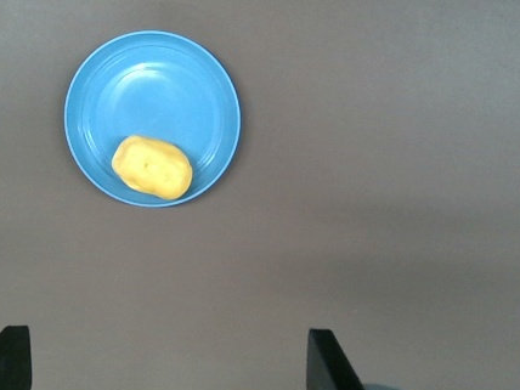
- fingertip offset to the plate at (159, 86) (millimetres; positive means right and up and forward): [-37, 107, 395]
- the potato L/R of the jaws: left
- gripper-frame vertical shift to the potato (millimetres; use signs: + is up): 20
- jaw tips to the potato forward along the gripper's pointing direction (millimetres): 348
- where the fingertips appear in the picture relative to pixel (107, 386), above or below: above
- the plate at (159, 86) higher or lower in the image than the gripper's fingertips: higher
